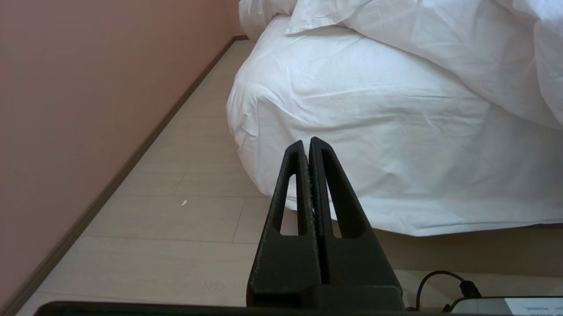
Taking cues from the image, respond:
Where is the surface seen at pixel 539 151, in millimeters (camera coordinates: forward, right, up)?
(416, 377, 16)

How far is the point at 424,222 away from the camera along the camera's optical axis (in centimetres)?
49.3

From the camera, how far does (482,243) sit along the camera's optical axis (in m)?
0.763

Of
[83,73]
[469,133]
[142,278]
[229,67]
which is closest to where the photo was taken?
[469,133]

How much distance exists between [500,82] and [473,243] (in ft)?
1.855

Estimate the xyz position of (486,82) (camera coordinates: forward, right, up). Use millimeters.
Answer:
(375, 270, 105)

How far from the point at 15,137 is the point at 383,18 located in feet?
3.247

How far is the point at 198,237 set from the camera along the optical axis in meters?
0.915

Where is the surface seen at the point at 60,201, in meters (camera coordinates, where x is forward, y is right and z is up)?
(0.922, -0.728, -0.130)

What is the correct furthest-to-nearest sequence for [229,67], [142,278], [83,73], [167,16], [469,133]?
[229,67] > [167,16] > [83,73] > [142,278] > [469,133]

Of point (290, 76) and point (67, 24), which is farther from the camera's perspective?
point (67, 24)

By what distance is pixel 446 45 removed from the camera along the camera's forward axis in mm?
390

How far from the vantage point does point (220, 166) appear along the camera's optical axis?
1183mm

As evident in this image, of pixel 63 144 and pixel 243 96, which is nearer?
pixel 243 96

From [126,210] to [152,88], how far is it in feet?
2.133

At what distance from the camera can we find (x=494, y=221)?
47.4 cm

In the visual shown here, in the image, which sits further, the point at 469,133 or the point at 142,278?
the point at 142,278

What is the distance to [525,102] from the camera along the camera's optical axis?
0.361 m

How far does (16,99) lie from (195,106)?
0.881 metres

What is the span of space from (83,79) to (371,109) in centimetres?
104.8

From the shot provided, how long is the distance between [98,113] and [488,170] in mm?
1219

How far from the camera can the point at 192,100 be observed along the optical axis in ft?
5.559

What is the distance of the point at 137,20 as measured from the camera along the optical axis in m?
1.293
